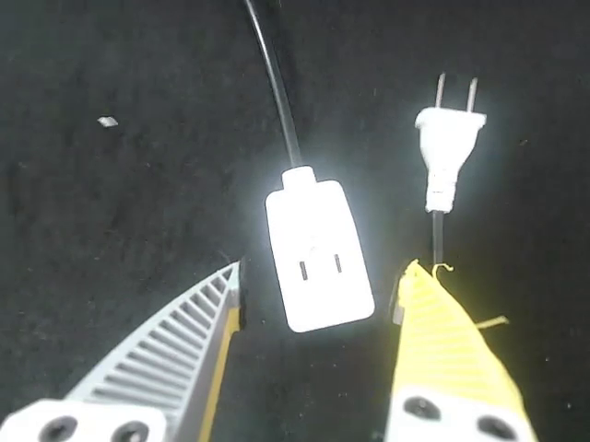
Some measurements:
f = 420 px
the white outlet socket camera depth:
13.8 cm
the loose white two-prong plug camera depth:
16.2 cm
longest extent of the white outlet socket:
5.5 cm
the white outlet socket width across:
3.0 cm
